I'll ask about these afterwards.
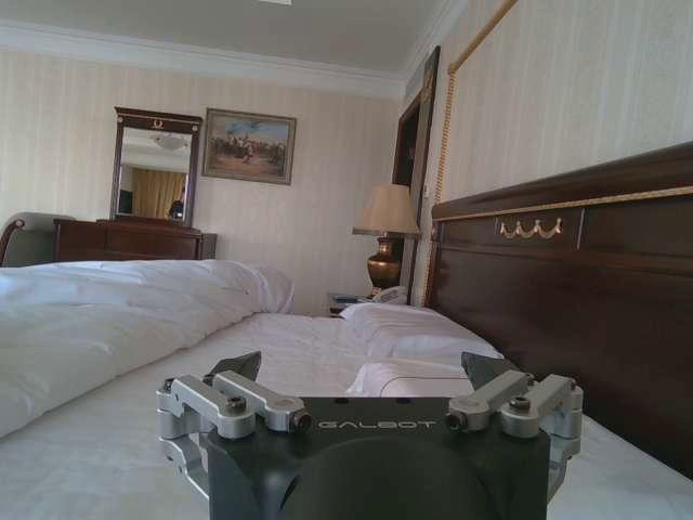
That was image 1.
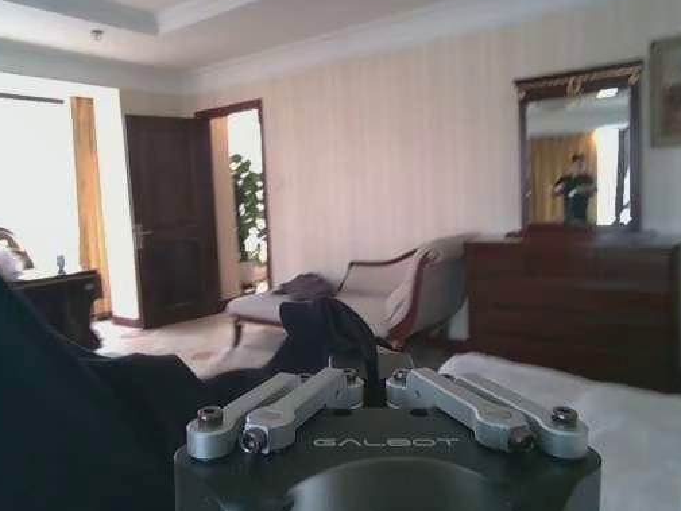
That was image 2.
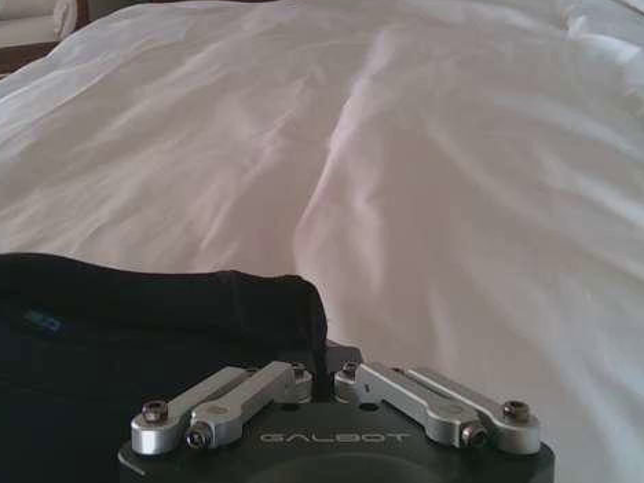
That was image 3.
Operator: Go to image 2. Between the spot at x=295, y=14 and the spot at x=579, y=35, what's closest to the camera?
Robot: spot at x=579, y=35
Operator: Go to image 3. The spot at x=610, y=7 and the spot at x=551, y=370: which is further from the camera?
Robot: spot at x=610, y=7
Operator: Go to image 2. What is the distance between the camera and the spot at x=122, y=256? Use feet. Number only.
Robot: 15.4
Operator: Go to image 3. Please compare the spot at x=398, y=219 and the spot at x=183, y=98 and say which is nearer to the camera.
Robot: spot at x=398, y=219
